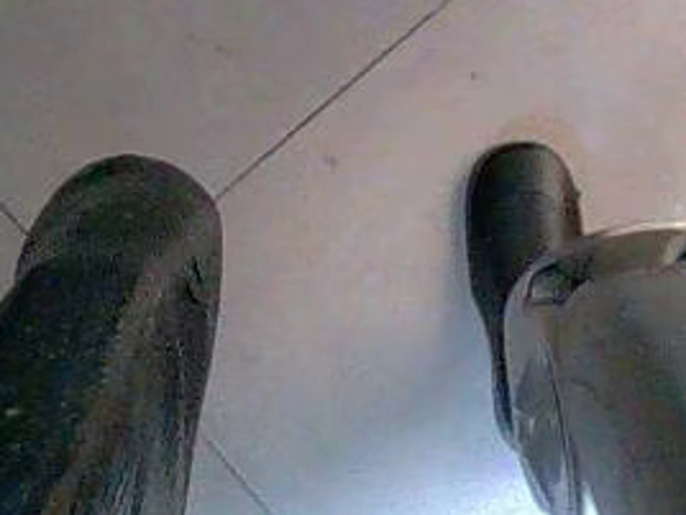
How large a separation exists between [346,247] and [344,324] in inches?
1.90

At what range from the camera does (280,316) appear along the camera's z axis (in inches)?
26.24

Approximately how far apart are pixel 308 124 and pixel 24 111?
0.595 feet

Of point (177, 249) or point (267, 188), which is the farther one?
point (267, 188)

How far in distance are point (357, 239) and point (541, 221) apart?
0.114 metres

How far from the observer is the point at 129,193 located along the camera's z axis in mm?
95

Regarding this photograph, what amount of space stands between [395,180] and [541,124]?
95 mm

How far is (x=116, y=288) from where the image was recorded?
7.8cm

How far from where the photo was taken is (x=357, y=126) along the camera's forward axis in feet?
2.099

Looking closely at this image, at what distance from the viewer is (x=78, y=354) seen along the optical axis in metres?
0.070

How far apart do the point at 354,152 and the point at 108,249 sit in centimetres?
56.4

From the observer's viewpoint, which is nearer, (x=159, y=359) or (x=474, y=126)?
(x=159, y=359)

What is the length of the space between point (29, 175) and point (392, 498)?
0.307 meters

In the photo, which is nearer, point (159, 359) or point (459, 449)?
point (159, 359)

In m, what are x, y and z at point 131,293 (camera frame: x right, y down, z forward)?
(-0.015, 0.002, 0.078)

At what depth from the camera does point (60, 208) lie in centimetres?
9.8

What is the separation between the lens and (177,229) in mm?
89

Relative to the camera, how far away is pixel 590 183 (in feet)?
2.055

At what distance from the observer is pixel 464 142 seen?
0.632m

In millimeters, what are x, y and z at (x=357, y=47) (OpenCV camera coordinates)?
(9, -129, 631)

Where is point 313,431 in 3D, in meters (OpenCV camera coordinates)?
(-0.018, 0.108, 0.676)
